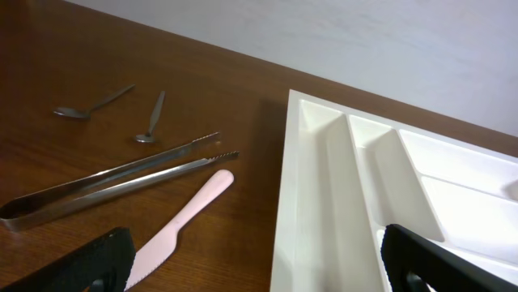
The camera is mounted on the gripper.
If I exchange the positions of the pink knife at (155, 251) and the spoon at (65, 112), which way does the spoon at (65, 112) travel in this photo, right or left? right
Turning the image 90 degrees clockwise, in which half would the spoon at (65, 112) land, bottom or top? top
